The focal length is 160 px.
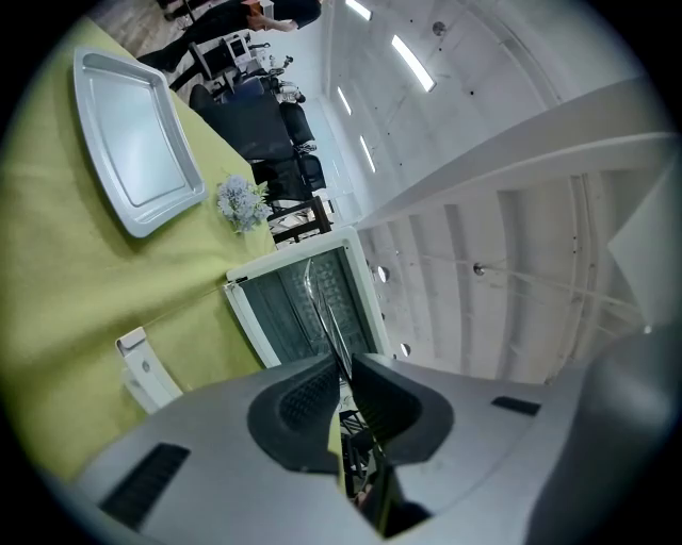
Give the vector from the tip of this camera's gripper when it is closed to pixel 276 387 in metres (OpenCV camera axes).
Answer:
(-0.038, -0.003, -0.050)

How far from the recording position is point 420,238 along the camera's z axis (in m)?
4.283

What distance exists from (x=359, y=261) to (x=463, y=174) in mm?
1472

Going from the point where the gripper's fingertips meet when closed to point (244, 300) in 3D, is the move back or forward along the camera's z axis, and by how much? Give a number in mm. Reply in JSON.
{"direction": "forward", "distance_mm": 177}

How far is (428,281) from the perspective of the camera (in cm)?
453.4

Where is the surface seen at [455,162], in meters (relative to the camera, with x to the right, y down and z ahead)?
(0.953, -0.957, 1.036)

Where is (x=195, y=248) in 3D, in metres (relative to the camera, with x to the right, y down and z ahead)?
(-0.262, -0.047, 0.225)

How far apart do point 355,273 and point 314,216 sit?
0.931 meters

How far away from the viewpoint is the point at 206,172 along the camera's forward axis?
27.9 centimetres

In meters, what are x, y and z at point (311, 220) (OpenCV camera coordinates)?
(-0.225, -0.386, 1.106)

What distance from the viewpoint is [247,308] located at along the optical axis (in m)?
0.290

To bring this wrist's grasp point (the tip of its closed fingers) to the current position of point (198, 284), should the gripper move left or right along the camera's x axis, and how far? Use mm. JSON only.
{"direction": "left", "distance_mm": 247}

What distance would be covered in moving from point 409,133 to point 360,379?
4.708m

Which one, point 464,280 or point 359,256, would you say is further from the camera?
point 464,280

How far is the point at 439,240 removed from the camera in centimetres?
360.3

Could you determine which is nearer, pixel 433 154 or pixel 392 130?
pixel 433 154

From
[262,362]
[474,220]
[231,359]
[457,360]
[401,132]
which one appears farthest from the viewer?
[457,360]

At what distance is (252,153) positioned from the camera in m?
0.731

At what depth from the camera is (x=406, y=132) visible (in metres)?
2.990

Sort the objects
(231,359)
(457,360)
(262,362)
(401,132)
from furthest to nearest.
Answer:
(457,360) → (401,132) → (262,362) → (231,359)

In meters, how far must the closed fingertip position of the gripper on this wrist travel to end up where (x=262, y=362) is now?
0.308

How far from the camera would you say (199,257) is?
232mm

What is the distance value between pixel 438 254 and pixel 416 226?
1053 mm

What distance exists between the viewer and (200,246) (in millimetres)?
239

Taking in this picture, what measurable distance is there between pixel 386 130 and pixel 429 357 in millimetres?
7445

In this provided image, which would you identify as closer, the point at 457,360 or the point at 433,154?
the point at 433,154

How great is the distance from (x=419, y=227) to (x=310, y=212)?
12.801 feet
